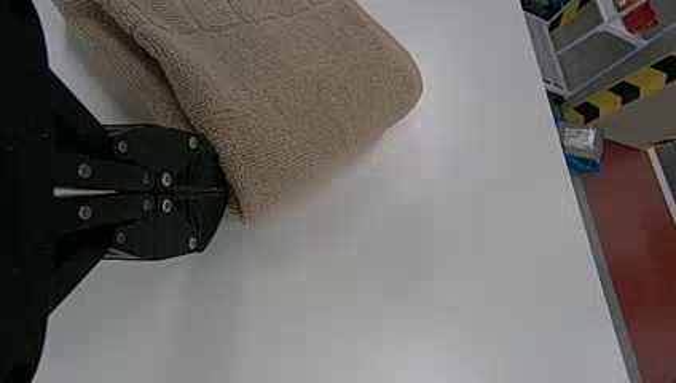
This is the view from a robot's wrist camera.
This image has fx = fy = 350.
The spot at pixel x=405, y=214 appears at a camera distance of 270 millimetres.
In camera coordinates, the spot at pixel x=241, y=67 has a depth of 229 millimetres.
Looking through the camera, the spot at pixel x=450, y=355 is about 245 millimetres away.
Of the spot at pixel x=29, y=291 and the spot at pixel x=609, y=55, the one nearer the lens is the spot at pixel x=29, y=291.
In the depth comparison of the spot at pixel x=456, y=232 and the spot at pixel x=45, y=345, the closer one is the spot at pixel x=45, y=345.
